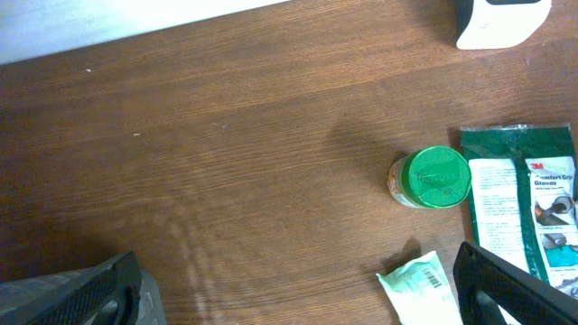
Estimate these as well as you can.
To get my fingers lined up with the pale green printed packet, which way and how far do I move sideways?
A) left 14.9 centimetres
B) right 14.9 centimetres
B) right 14.9 centimetres
How far forward until the jaws are level with the pale green printed packet?
A) 10.6 centimetres
B) 17.3 centimetres
B) 17.3 centimetres
